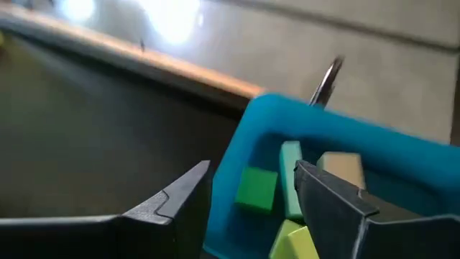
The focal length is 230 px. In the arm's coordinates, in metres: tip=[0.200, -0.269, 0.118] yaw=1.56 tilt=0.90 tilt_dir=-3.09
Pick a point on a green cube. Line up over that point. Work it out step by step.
Green cube: pixel (256, 189)
Spot straight below the gripper: (256, 211)
Error right in the picture ≈ 0.001 m
Error up in the picture ≈ 0.016 m
Picture right, in the arm's axes = (cos(yaw), sin(yaw)) = (cos(1.56), sin(1.56)) = (0.011, 1.000)
Picture up, in the arm's axes = (-sin(yaw), cos(yaw)) = (-1.000, 0.011)
Move = error right × picture right + error up × picture up = 0.001 × (0.011, 1.000) + 0.016 × (-1.000, 0.011) = (-0.016, 0.001) m
Target = tip + move = (0.200, -0.269) + (-0.016, 0.001) = (0.184, -0.268) m
Distance to move = √((-0.016)² + 0.001²) = 0.016 m
Lined up to begin with (within 0.02 m)? 0.016 < 0.02, so yes
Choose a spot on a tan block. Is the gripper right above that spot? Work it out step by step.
Tan block: pixel (340, 167)
Spot straight below the gripper: (256, 211)
Error right in the picture ≈ 0.070 m
Error up in the picture ≈ 0.031 m
Picture right, in the arm's axes = (cos(yaw), sin(yaw)) = (cos(1.56), sin(1.56)) = (0.011, 1.000)
Picture up, in the arm's axes = (-sin(yaw), cos(yaw)) = (-1.000, 0.011)
Move = error right × picture right + error up × picture up = 0.070 × (0.011, 1.000) + 0.031 × (-1.000, 0.011) = (-0.030, 0.070) m
Target = tip + move = (0.200, -0.269) + (-0.030, 0.070) = (0.170, -0.199) m
Distance to move = √((-0.030)² + 0.070²) = 0.076 m
Lined up (within 0.02 m)? 0.076 ≥ 0.02, so no
